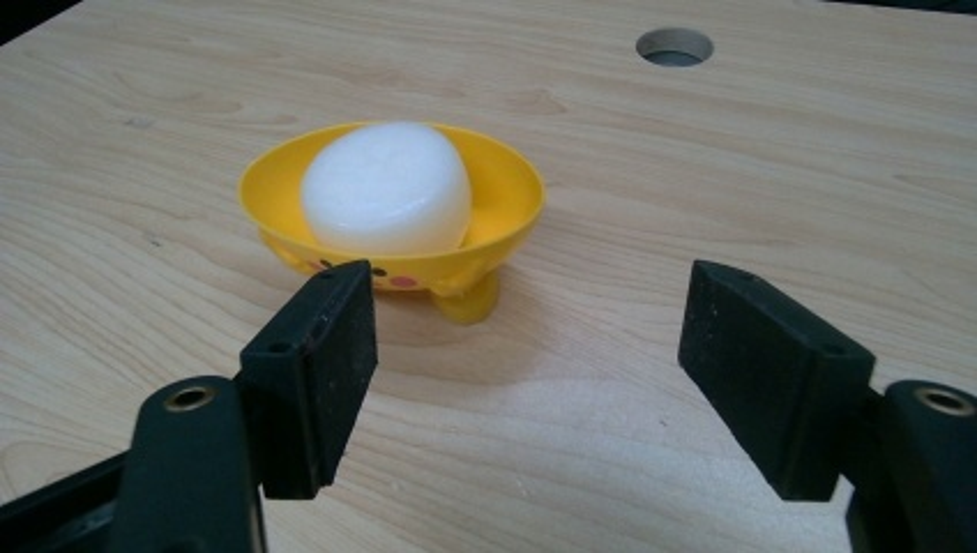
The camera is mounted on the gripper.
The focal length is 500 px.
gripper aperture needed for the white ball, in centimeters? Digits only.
6.3
